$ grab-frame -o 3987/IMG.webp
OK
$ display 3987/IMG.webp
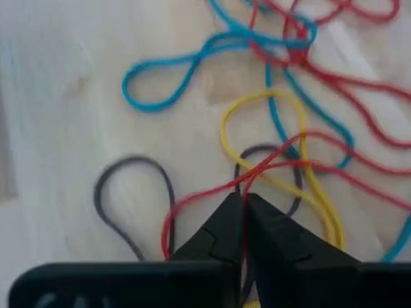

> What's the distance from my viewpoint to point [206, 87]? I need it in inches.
I'd say 5.3 inches.
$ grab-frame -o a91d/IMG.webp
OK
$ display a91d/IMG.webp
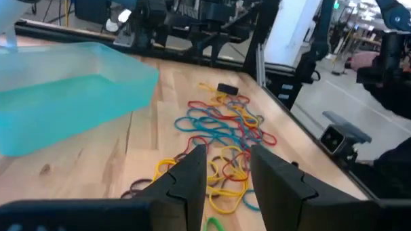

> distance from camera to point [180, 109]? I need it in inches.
14.0 inches, roughly.
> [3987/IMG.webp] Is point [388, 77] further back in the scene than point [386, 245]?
Yes
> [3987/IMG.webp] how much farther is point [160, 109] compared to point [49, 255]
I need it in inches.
0.9 inches, approximately.
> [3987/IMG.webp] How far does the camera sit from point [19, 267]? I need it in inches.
Approximately 4.1 inches.
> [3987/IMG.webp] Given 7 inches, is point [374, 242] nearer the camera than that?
Yes
